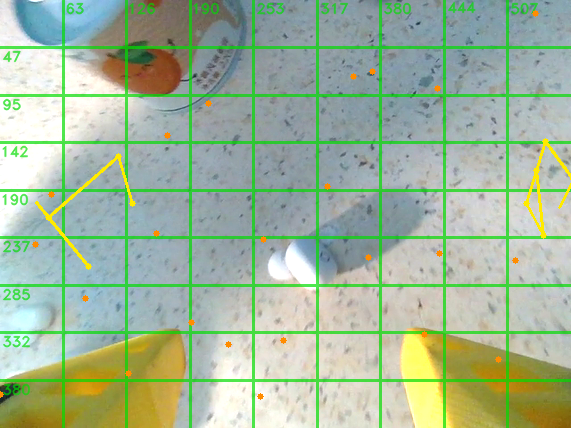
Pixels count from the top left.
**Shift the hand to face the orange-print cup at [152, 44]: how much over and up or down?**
5.5 centimeters left; 7.3 centimeters up

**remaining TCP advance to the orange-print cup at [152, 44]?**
8.3 centimeters

